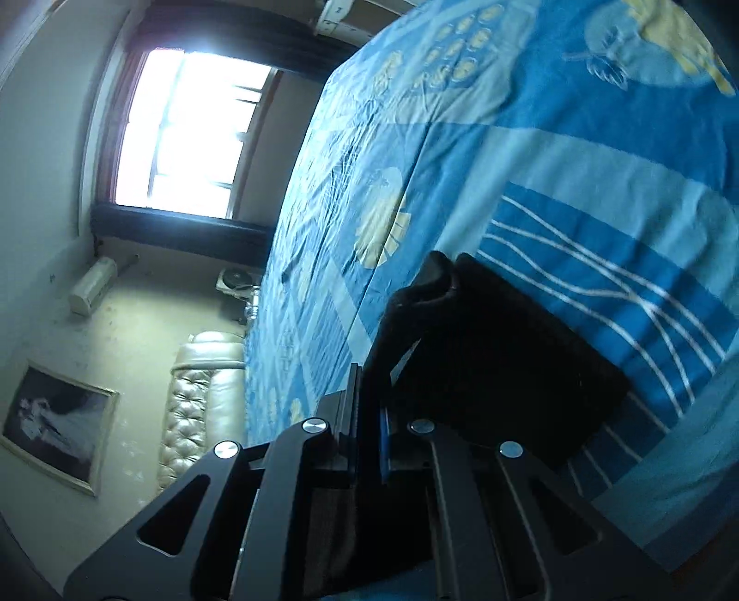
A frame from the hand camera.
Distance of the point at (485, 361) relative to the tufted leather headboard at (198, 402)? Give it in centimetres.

The distance is about 184.3 cm.

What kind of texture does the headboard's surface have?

Button-tufted and padded

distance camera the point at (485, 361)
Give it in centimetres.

The point at (485, 361) sits about 13.4 cm away.

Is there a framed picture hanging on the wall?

Yes, there is.

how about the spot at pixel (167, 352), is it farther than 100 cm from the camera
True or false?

true

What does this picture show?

A tilted view of a bedroom, with a dark gripper holding a piece of black fabric over a bed covered in blue patterned bedding.

